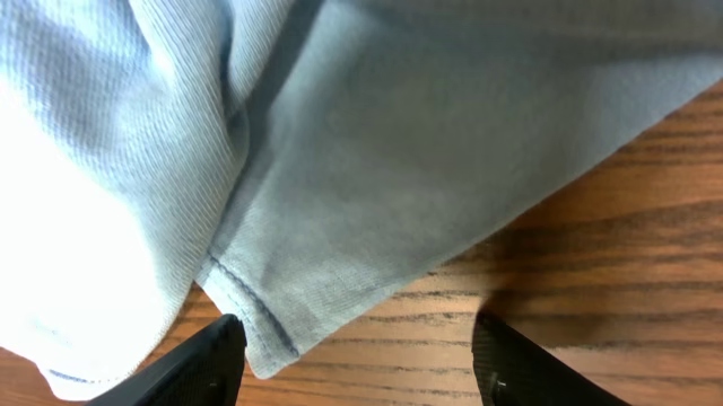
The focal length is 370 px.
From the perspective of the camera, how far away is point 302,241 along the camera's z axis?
100 mm

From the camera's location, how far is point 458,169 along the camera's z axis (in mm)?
80

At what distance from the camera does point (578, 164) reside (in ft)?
0.24

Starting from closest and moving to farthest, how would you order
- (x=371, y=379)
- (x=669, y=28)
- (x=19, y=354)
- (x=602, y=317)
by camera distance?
1. (x=669, y=28)
2. (x=602, y=317)
3. (x=371, y=379)
4. (x=19, y=354)

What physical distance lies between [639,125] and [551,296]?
4.2 cm

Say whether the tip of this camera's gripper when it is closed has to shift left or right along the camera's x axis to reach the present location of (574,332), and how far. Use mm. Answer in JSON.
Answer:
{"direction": "right", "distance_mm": 53}

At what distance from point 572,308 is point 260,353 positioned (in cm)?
9.3

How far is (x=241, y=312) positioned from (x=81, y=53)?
0.261ft

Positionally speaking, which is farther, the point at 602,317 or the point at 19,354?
the point at 19,354

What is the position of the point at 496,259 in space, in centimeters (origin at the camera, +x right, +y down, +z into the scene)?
(3.3, 1.4, 8.7)

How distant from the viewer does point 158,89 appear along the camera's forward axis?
68 mm

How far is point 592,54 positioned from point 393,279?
0.07 m

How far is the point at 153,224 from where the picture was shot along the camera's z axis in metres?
0.08

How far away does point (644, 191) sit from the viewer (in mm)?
72

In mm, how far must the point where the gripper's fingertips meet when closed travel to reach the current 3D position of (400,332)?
15

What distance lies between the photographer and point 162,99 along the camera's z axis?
0.07m

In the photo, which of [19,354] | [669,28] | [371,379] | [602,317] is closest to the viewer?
[669,28]

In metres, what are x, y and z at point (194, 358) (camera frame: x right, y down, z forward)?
(-0.031, 0.030, 0.069)

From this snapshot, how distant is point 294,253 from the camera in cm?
10.2

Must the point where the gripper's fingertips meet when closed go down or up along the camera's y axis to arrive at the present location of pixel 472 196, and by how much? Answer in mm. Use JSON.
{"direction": "up", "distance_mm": 36}

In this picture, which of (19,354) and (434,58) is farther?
(19,354)

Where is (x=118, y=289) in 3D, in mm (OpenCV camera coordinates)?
(-79, 29, 120)

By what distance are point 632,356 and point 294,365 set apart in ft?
0.31

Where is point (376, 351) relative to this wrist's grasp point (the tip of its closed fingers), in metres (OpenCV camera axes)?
(0.006, 0.010, 0.014)

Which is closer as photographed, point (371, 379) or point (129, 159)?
point (129, 159)

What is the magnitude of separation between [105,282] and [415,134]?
0.11 meters

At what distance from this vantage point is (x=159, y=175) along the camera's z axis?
7.3 cm
